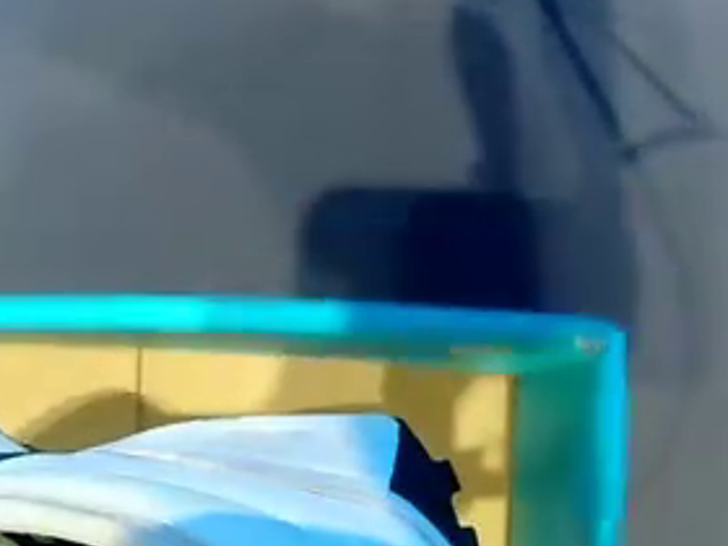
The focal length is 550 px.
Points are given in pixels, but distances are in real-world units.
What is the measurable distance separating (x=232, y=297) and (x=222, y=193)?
0.203 ft

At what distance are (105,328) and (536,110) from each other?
0.258m

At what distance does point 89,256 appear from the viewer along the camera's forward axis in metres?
0.319

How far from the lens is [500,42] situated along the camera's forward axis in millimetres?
318

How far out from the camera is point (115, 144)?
1.087 feet

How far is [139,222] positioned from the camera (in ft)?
1.045

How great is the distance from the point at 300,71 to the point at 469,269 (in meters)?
0.161

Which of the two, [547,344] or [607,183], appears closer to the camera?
[547,344]

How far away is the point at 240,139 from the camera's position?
1.053 ft

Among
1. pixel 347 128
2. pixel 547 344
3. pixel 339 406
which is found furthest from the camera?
pixel 347 128

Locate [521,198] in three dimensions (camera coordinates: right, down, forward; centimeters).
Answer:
(8.6, -4.3, 29.8)

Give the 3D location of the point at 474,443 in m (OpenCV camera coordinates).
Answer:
(0.056, 0.088, 0.271)

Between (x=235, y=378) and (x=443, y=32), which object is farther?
(x=443, y=32)

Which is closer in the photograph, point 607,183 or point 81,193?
point 607,183

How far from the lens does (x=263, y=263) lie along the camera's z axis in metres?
0.305

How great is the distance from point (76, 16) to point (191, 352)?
0.957 feet

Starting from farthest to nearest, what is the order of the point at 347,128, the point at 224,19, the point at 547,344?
the point at 224,19
the point at 347,128
the point at 547,344

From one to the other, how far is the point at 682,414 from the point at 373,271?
19.4cm

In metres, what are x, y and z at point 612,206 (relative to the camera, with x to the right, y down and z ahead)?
(0.140, -0.042, 0.292)

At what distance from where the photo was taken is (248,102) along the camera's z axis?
1.067 feet

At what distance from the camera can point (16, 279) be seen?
0.324 meters

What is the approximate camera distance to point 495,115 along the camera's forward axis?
1.012 ft

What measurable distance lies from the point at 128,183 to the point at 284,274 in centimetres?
12.4
